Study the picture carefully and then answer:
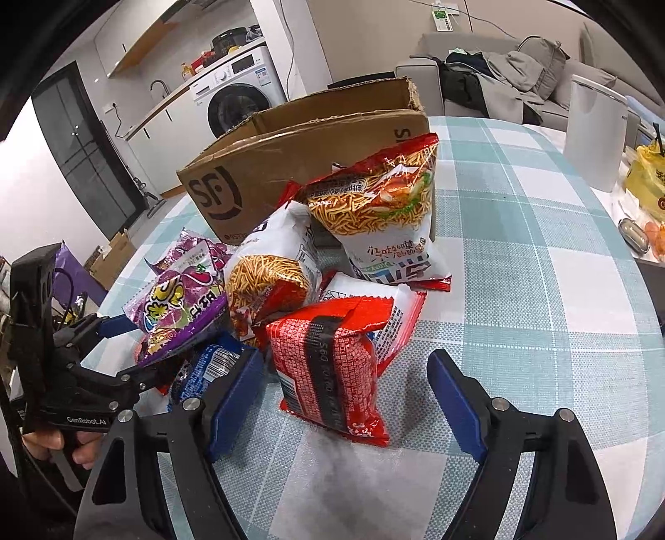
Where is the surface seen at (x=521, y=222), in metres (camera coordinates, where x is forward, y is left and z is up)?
(0.184, -0.159, 0.059)

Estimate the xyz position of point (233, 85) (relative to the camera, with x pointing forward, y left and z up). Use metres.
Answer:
(1.119, 0.709, 1.290)

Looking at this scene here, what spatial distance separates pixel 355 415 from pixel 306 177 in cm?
14.5

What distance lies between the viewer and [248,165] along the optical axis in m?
0.16

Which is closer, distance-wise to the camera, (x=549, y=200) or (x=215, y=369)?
(x=215, y=369)

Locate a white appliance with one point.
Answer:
(594,129)

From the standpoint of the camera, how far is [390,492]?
0.10 meters

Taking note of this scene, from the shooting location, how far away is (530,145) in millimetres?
272

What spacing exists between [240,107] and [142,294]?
178.7cm

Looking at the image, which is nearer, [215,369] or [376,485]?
[376,485]

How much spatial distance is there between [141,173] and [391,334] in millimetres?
3014

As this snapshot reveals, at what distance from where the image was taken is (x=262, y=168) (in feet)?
0.52

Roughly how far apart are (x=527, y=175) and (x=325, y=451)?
0.33 m

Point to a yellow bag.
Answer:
(648, 183)

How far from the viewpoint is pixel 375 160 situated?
0.12 metres

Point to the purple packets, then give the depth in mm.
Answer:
(179,308), 132 mm

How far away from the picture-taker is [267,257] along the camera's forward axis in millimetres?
126

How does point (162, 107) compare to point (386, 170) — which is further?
point (162, 107)

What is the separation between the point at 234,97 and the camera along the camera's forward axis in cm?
122.8

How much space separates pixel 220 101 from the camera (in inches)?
47.99
